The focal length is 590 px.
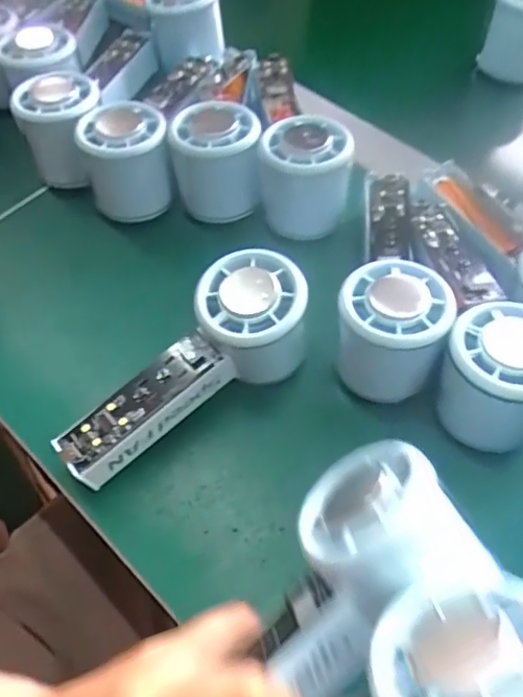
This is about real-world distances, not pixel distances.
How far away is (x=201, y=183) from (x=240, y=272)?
9.7 centimetres

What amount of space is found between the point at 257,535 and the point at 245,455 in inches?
1.70

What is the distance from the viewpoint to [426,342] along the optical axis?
0.942 ft

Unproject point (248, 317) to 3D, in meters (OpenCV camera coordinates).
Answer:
(-0.006, -0.015, 0.298)

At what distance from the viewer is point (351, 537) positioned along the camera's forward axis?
0.666 ft

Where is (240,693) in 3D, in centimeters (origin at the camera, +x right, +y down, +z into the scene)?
(-0.7, 11.4, 19.2)

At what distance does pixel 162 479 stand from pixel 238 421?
0.052m

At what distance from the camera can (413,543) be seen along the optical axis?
0.636ft

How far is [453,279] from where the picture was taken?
0.315m

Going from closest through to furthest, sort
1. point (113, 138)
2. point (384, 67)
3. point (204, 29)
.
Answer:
point (113, 138) → point (204, 29) → point (384, 67)

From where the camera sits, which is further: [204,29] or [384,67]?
[384,67]

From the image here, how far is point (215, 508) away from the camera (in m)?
0.308

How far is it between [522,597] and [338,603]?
0.204ft

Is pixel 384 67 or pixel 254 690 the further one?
pixel 384 67

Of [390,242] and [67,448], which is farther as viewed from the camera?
[390,242]

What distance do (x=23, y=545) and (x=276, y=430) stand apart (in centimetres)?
26.2

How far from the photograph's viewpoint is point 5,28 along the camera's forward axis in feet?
1.416

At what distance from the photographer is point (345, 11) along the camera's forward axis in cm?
84.0

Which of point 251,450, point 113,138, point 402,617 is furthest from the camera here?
point 113,138

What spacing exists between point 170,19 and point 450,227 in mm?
284

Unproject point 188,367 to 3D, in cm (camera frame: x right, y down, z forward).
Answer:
(-3.8, 1.0, 30.3)

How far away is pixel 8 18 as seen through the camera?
0.437m

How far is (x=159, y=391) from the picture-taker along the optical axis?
0.992 ft
